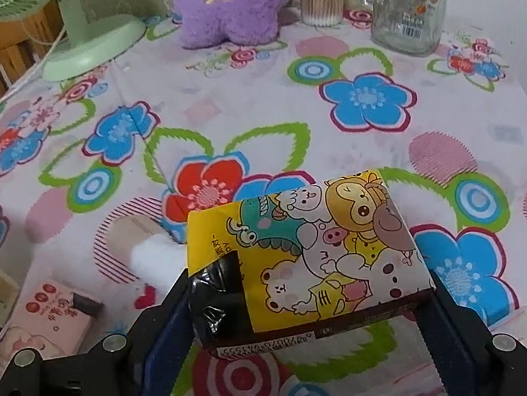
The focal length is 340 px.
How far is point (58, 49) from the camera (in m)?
0.374
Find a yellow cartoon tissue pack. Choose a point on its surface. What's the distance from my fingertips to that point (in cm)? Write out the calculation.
Where the fingertips would meet: at (311, 279), depth ≈ 12.9 cm
Yellow cartoon tissue pack: at (310, 262), depth ≈ 10.0 cm
Ahead = object depth - fingertip depth = 10.0 - 12.9 = -2.9 cm
Right of the fingertips ≈ -0.1 cm
Down from the fingertips ≈ -1.4 cm
Straight-line distance = √(ahead² + right² + down²) = √((-2.9)² + (-0.1)² + (-1.4)²) = 3.2 cm
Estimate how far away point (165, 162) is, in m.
0.236
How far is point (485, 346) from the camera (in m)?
0.070
